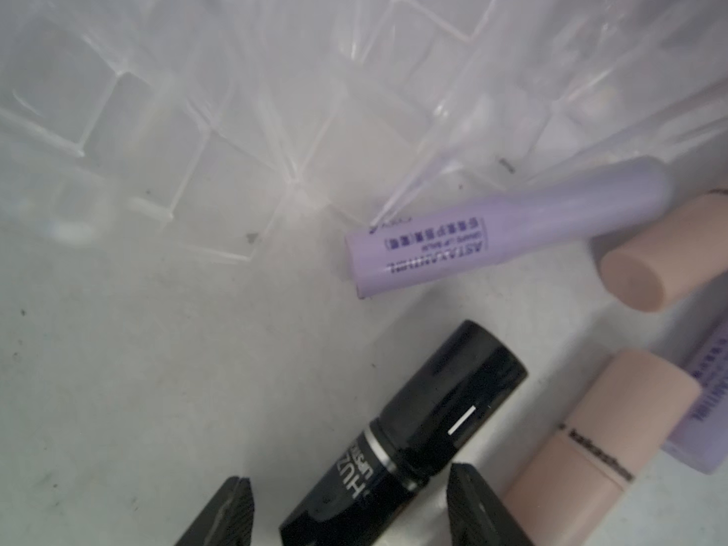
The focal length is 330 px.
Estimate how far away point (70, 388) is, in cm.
9.5
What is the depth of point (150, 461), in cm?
9.7
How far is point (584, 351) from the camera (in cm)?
9.6
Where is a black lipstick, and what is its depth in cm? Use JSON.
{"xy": [471, 374], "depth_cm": 8.4}
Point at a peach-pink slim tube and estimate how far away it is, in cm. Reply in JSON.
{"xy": [561, 496], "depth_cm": 8.3}
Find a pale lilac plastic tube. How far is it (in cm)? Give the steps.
Pixel: (411, 252)
Endpoints: (351, 267), (671, 183)
Span in the image = sqrt((671 - 351)^2 + (267 - 183)^2) = 331 px
Real span: about 8.5 cm
Depth = focal length * real span / span in the image = 330 * 8.5 / 331 = 8.5 cm
